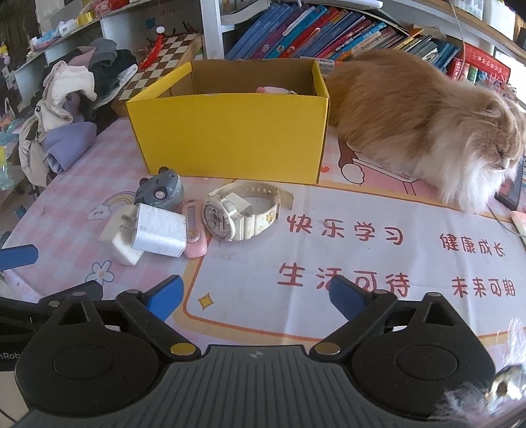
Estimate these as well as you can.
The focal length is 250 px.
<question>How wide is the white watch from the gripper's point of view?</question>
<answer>I'd estimate 0.096 m.</answer>
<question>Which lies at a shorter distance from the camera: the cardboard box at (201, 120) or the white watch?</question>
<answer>The white watch is closest.</answer>
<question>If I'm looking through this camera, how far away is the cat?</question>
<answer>Roughly 0.231 m from the viewpoint.</answer>
